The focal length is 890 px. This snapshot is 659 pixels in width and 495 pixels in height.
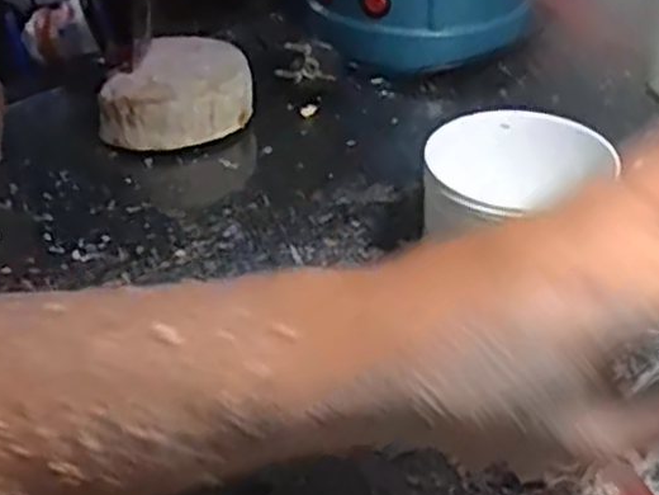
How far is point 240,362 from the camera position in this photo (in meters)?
0.267

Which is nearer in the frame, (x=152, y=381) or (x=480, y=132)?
(x=152, y=381)

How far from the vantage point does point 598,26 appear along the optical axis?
0.703 meters

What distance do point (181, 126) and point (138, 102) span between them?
0.029 meters

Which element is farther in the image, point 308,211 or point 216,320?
point 308,211

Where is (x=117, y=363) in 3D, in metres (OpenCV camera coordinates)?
(-0.060, 0.033, 0.268)

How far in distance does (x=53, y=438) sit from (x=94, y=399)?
15mm

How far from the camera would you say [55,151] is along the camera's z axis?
55.7 cm

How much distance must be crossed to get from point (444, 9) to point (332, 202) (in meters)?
0.191

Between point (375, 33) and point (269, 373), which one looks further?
point (375, 33)

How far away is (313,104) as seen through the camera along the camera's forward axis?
0.589 metres

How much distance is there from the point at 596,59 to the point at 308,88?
9.39 inches

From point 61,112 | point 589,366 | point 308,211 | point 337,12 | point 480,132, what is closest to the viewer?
point 589,366

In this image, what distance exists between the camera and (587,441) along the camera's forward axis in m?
0.266

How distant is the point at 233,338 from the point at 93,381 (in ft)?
0.132

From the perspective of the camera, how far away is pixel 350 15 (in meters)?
0.630

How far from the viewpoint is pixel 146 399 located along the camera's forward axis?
26.5 centimetres

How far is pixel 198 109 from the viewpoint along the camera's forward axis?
20.77 inches

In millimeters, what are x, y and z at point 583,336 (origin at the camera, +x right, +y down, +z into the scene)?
(74, 26, 257)

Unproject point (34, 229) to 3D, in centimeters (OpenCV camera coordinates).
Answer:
(-15.6, -1.1, 50.4)

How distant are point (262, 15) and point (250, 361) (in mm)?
505

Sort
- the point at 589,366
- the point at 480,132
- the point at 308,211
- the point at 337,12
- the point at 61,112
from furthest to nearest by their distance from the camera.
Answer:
the point at 337,12 > the point at 61,112 > the point at 308,211 > the point at 480,132 > the point at 589,366

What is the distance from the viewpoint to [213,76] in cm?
55.1
